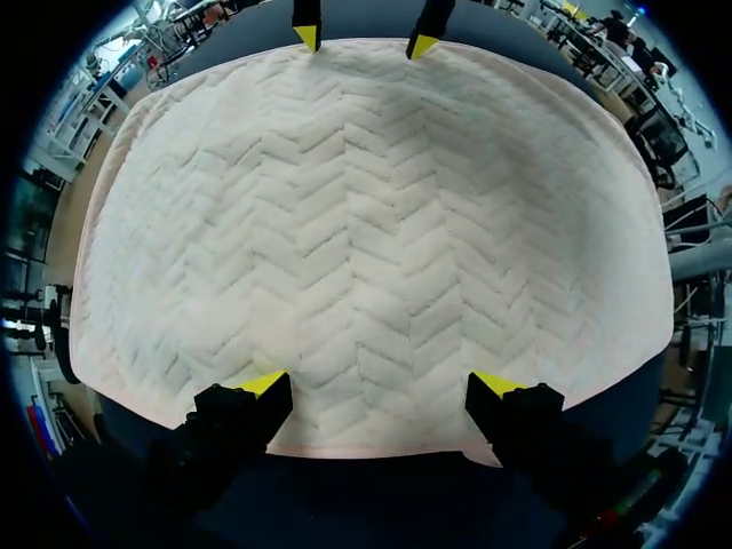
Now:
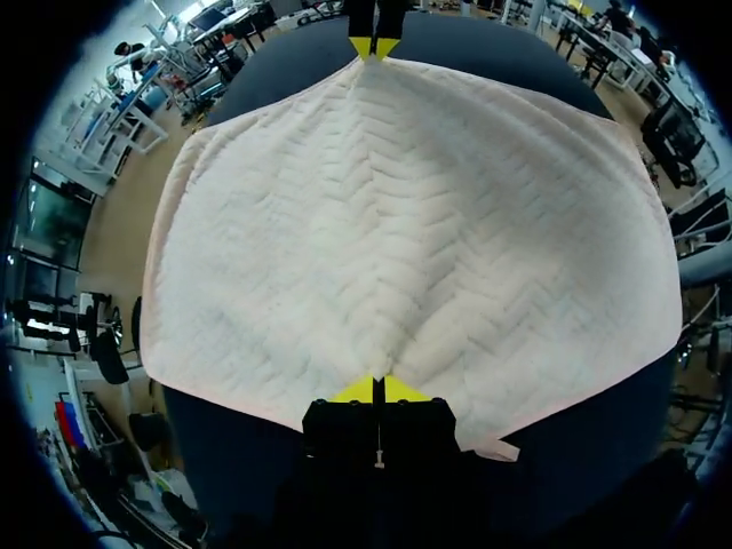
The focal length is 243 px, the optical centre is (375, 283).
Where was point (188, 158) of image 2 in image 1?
[131, 125]
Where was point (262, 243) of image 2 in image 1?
[185, 209]
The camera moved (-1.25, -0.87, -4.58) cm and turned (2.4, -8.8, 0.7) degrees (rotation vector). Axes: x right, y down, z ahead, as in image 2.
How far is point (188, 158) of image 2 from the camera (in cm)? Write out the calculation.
Same point in image 1: (131, 125)
Lens distortion: too large to triangulate
Depth ≈ 20.6 cm
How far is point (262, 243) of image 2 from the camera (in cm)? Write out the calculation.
Same point in image 1: (185, 209)
Lens distortion: too large to triangulate
Depth ≈ 18.4 cm
